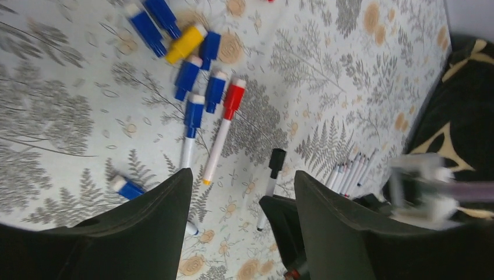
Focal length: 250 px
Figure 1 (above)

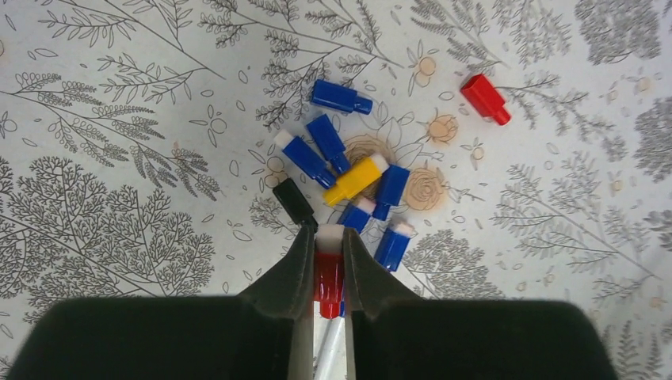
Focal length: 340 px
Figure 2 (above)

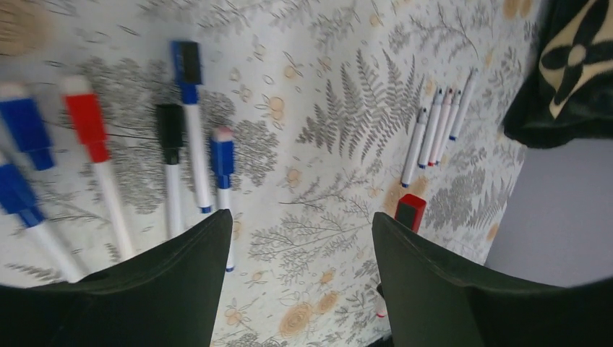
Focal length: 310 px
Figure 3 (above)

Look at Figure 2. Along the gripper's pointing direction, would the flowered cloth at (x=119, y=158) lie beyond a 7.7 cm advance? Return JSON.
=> {"value": false}
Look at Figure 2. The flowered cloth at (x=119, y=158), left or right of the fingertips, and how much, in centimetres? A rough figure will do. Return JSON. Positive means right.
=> {"right_cm": -11}
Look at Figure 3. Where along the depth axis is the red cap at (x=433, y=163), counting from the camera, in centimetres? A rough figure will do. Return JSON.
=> {"value_cm": 36}
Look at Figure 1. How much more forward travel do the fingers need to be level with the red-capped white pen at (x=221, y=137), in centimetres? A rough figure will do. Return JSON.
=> {"value_cm": 9}
